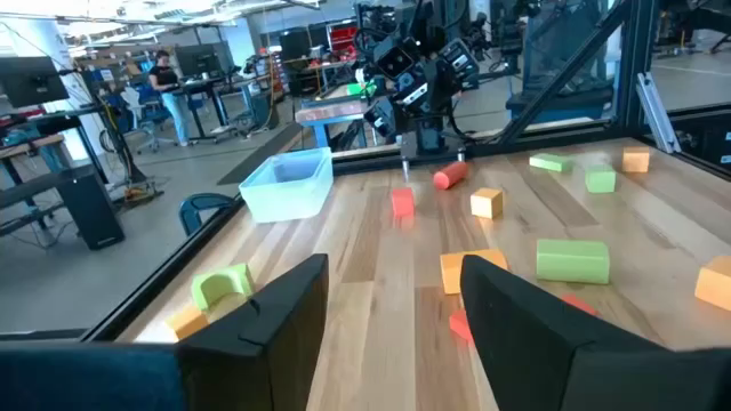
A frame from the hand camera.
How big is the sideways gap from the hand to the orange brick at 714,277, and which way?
Right 0.26 metres.
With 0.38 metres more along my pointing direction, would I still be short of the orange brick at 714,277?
No.
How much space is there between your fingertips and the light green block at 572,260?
0.29 metres.
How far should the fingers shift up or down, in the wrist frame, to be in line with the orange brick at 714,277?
Down 0.09 metres.
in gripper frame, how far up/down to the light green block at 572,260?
Down 0.10 metres.
